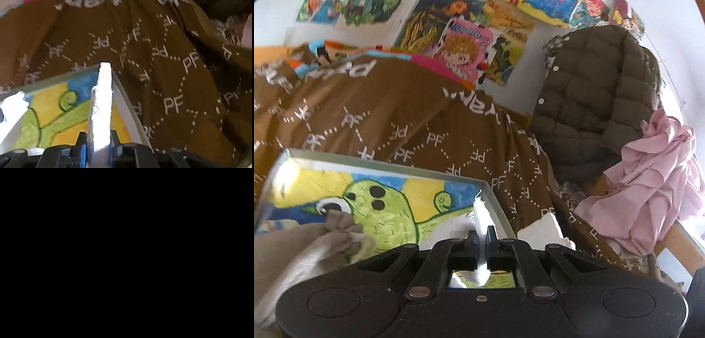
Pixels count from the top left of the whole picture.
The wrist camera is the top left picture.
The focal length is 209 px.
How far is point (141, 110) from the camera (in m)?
0.293
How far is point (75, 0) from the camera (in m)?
0.487
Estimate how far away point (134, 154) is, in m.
0.089
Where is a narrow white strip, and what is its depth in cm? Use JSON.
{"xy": [102, 105], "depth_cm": 12.5}
